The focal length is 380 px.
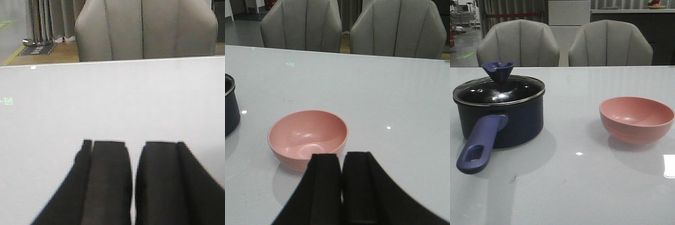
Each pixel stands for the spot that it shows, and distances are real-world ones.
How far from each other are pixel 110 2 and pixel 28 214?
3.305ft

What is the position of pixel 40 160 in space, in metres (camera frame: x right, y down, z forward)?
(-0.096, 0.063, 0.531)

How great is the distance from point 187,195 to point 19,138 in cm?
52.5

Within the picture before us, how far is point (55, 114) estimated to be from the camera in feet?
2.164

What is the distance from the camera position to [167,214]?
0.087m

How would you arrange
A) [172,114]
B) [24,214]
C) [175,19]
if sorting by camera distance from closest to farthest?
[24,214] → [172,114] → [175,19]

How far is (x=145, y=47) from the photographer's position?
1.371m

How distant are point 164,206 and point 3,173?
44.9 cm

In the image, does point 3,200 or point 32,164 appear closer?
point 3,200

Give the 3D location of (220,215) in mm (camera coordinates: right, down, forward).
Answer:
(22, 21, 79)

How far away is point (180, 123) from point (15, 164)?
9.83 inches

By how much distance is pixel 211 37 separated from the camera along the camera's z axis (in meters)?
1.235

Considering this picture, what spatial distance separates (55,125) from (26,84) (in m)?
0.215

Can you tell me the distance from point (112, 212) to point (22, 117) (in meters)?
0.593

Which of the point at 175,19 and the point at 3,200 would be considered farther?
the point at 175,19

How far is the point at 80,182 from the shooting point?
9.2cm

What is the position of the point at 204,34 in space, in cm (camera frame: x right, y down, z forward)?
(30.7, -25.9, 124.4)

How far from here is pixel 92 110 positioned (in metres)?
0.663

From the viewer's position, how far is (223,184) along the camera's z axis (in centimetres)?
45.1

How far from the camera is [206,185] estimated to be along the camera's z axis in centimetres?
9.0

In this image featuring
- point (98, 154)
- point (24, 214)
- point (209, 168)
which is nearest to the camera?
point (98, 154)

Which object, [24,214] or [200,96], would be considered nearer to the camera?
[24,214]

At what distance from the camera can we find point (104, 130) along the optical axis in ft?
1.953
